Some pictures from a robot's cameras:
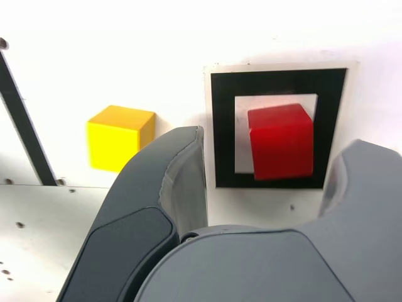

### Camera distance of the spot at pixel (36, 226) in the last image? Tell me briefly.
About 30.1 cm from the camera.

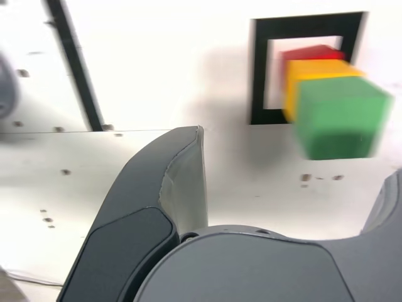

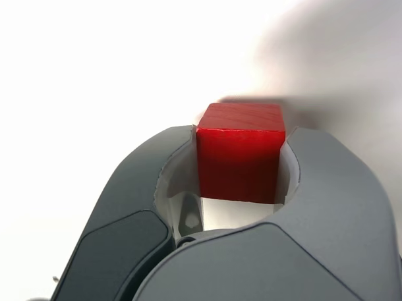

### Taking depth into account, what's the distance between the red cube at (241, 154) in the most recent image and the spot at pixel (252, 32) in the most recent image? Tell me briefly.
About 7.8 cm apart.

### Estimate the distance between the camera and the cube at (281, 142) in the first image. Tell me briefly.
Depth: 16.4 cm.

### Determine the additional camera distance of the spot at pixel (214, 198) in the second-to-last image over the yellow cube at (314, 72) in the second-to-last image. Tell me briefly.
Approximately 17.0 cm.

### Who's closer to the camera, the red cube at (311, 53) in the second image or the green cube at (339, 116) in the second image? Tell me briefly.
Should be the green cube.

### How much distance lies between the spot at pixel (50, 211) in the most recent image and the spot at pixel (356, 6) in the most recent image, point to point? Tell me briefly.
~28.9 cm

